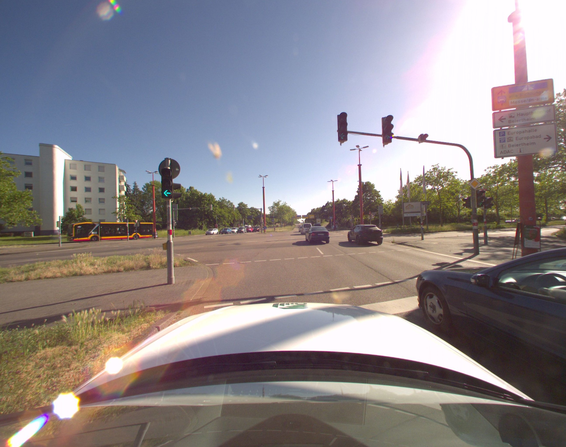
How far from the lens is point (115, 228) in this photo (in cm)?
3809

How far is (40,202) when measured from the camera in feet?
154

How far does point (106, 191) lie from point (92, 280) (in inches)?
2554

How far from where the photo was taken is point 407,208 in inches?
1307

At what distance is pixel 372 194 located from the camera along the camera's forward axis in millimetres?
61803

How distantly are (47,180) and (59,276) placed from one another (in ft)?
202

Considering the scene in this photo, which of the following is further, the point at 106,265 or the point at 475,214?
the point at 475,214

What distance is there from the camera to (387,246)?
14.4 meters

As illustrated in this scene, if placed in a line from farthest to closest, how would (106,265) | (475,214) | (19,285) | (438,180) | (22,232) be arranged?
(475,214)
(22,232)
(438,180)
(106,265)
(19,285)

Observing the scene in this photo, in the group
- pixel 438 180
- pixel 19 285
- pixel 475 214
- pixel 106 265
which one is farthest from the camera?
pixel 475 214

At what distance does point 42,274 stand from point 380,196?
224 feet

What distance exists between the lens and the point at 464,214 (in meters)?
71.4

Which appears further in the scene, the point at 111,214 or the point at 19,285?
the point at 111,214

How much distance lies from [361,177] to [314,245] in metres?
18.9

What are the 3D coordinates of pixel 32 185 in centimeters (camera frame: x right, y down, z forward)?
(-5920, -846, 4919)

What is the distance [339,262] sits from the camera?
28.4 ft

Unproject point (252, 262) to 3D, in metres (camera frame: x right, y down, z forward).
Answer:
(-1.50, 1.71, 9.07)

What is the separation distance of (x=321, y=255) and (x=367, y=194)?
5731 centimetres

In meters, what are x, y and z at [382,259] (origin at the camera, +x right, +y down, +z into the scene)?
(4.24, 1.62, 9.39)

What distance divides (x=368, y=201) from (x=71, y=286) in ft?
205

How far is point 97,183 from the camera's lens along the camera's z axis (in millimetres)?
54836

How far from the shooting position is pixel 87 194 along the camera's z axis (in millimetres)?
53877

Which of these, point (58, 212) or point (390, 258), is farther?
point (58, 212)
